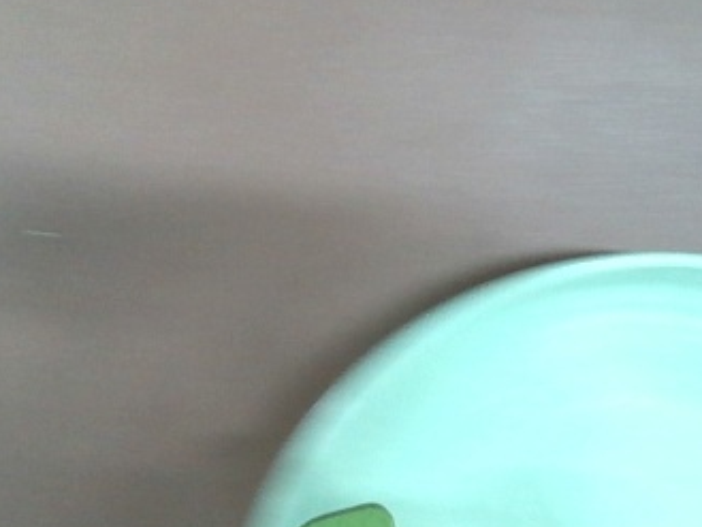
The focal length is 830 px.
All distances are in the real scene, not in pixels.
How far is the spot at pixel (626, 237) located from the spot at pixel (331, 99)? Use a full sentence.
The actual distance between the spot at pixel (626, 237) and the spot at pixel (331, 99) is close to 8.2cm.

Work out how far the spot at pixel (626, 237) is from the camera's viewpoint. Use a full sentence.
Measured from the camera, the spot at pixel (626, 237) is 20.8cm away.

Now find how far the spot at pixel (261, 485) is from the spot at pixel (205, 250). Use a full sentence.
The real-world distance between the spot at pixel (205, 250) and the spot at pixel (261, 485) is approximately 6.4cm.

